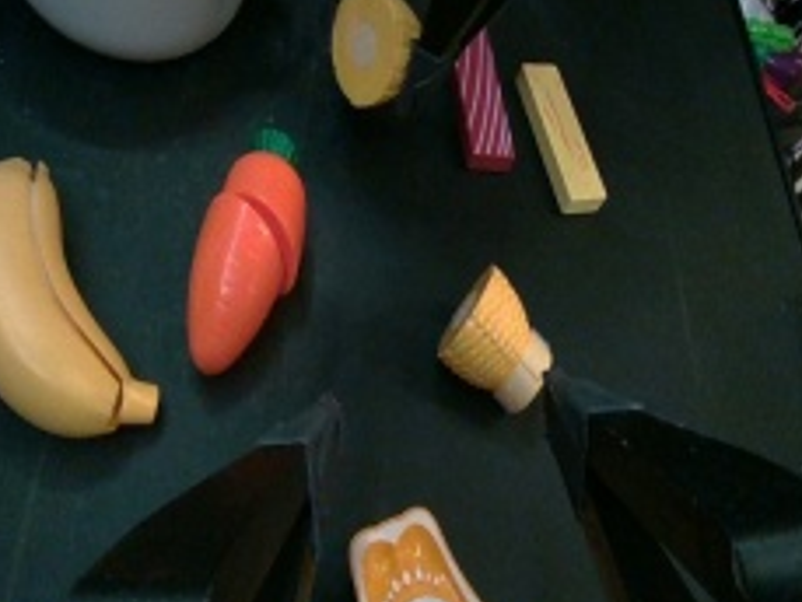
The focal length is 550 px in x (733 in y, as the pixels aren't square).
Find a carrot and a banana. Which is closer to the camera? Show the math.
Carrot: pixel (250, 250), depth ≈ 19.7 cm
Banana: pixel (47, 355), depth ≈ 17.1 cm
Depths: 17.1 < 19.7
Closer to the camera: banana
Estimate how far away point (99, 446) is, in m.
0.189
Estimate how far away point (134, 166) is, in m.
0.229
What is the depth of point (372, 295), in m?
0.241
